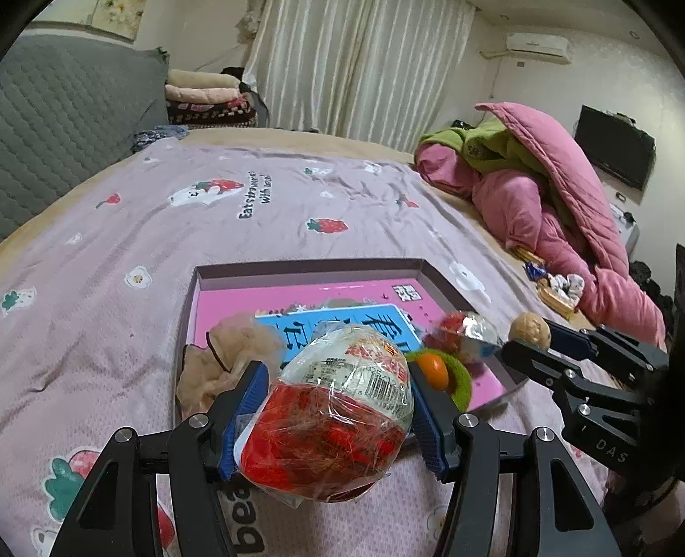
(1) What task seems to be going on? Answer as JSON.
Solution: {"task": "moving a red plastic-wrapped packet into or out of a box"}
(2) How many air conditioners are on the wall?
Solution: There is one air conditioner on the wall.
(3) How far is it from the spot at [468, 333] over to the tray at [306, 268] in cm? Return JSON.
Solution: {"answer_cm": 19.6}
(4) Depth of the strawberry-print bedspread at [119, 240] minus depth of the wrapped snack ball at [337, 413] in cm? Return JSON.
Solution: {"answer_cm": 23.6}
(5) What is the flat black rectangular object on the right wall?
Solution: It is a television.
